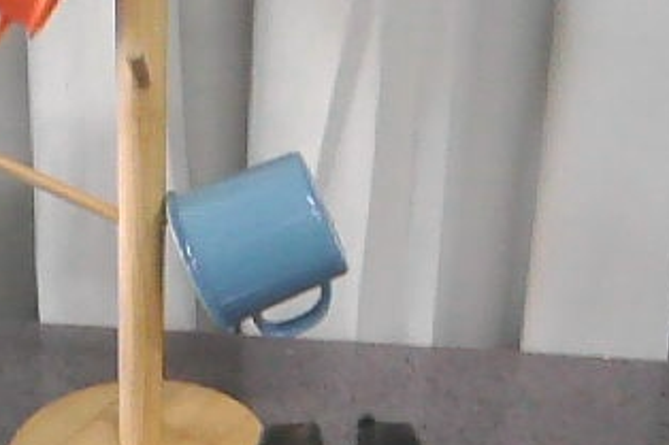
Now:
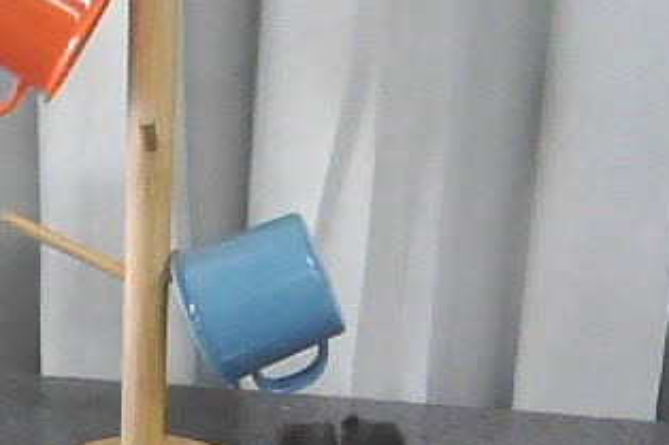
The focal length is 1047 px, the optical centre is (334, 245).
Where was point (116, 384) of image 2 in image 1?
[113, 330]
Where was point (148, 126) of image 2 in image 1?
[137, 61]
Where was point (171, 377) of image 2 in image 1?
[170, 323]
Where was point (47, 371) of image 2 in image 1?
[45, 318]
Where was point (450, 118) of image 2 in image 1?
[454, 50]
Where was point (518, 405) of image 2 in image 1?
[528, 346]
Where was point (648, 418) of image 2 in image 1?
[661, 357]
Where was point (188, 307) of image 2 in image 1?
[185, 251]
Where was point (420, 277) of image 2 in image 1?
[425, 217]
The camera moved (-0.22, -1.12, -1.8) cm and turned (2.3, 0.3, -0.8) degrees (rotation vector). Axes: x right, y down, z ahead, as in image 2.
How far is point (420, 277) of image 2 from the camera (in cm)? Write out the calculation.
Same point in image 1: (425, 217)
Lens distortion: small
Without the rotation = (425, 217) rotated by (-2.3, -0.3, 0.8) degrees = (420, 260)
Parallax in y = 260 − 277 = -17 px
Pixels from centre = 260 − 245 = 15 px
Depth = (focal length × move down − pixels from centre × move ahead) ÷ parallax = (1047 × (-1.12) − 15 × (-1.8)) ÷ (-17) = (-1172.64 − (-27)) ÷ (-17) = -1145.64 ÷ (-17) = 67.4 cm
